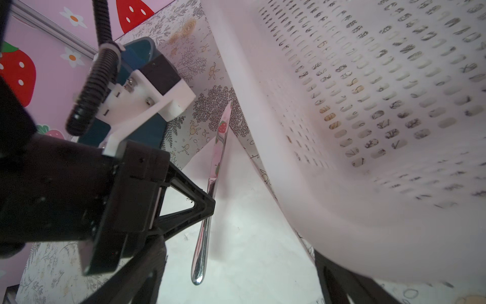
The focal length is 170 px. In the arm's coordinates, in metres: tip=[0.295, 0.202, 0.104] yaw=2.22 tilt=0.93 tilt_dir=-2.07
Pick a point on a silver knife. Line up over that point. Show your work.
Silver knife: at (200, 260)
Spot straight below the gripper: (283, 232)
Error right in the image ≈ -0.093 m
Error up in the image ≈ -0.028 m
Image right, in the arm's axes = (cos(yaw), sin(yaw)) = (cos(2.22), sin(2.22)) = (-0.605, 0.797)
Image up, in the arm's axes = (-sin(yaw), cos(yaw)) = (-0.797, -0.605)
Move = error right × image right + error up × image up = -0.093 × (-0.605, 0.797) + (-0.028) × (-0.797, -0.605) = (0.079, -0.057) m
Goal = tip + move = (0.295, 0.202) + (0.079, -0.057) = (0.374, 0.145) m
Distance to move = √(0.079² + (-0.057)²) = 0.097 m
Lined up before the move (within 0.02 m)? 0.097 ≥ 0.02, so no
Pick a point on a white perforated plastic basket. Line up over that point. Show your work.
White perforated plastic basket: at (358, 80)
Spot straight below the gripper: (283, 232)
Error right in the image ≈ 0.090 m
Error up in the image ≈ 0.130 m
Image right, in the arm's axes = (cos(yaw), sin(yaw)) = (cos(2.22), sin(2.22)) = (-0.605, 0.797)
Image up, in the arm's axes = (-sin(yaw), cos(yaw)) = (-0.797, -0.605)
Move = error right × image right + error up × image up = 0.090 × (-0.605, 0.797) + 0.130 × (-0.797, -0.605) = (-0.158, -0.007) m
Goal = tip + move = (0.295, 0.202) + (-0.158, -0.007) = (0.137, 0.195) m
Distance to move = √((-0.158)² + (-0.007)²) = 0.158 m
Lined up before the move (within 0.02 m)? 0.158 ≥ 0.02, so no
